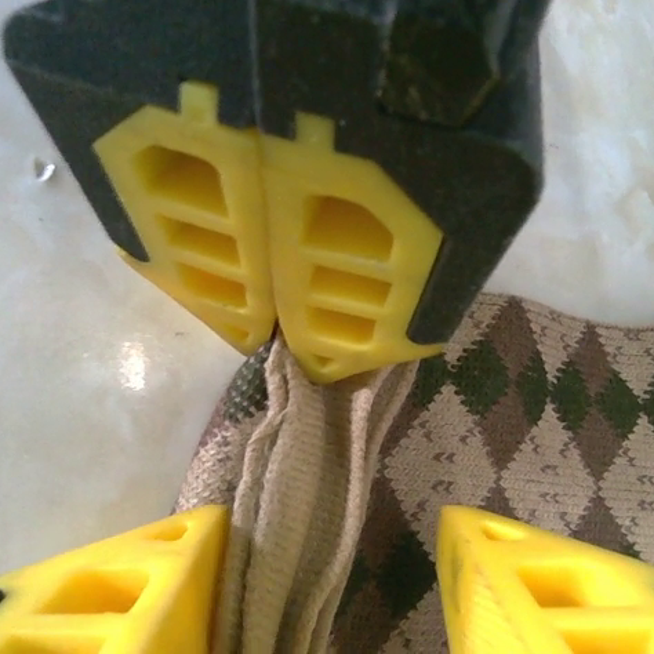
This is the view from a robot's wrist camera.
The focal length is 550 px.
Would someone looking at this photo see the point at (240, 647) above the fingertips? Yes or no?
no
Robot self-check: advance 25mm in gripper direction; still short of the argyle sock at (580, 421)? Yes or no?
yes
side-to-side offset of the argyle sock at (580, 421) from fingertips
right 2.3in
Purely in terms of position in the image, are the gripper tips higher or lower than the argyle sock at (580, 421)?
lower
